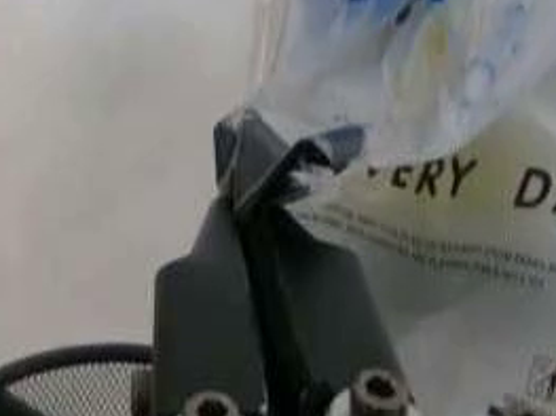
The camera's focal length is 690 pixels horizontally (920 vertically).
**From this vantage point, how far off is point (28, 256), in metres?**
Close to 0.715 m.

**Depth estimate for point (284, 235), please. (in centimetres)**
Estimated at 13.1 cm.

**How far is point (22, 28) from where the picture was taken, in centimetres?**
Looks like 69.4 cm.

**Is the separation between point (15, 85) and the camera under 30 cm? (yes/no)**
No.

